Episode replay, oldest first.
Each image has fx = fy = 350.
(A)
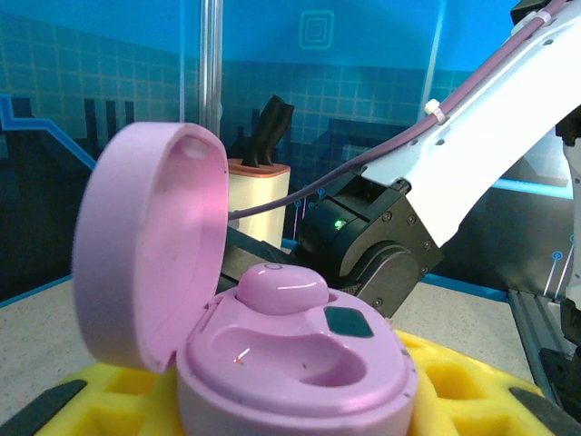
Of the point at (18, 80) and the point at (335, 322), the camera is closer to the point at (335, 322).
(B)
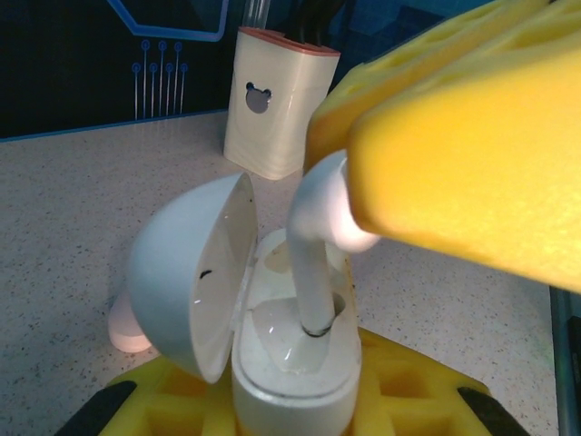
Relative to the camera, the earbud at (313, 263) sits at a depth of 55 millimetres.
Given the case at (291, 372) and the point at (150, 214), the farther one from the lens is the point at (150, 214).
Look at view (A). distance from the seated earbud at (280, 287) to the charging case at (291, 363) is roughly 19 millimetres
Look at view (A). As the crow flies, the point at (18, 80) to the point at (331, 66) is 553 millimetres.
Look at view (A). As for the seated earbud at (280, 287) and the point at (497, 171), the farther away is the point at (497, 171).
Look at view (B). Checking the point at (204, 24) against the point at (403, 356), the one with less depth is the point at (403, 356).
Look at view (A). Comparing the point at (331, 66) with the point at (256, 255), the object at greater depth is the point at (331, 66).
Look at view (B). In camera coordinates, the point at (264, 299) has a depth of 65 millimetres.
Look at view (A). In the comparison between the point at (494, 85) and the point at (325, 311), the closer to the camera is the point at (325, 311).
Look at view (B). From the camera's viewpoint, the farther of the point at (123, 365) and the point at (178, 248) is the point at (123, 365).
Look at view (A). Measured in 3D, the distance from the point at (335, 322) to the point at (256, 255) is 128 millimetres.
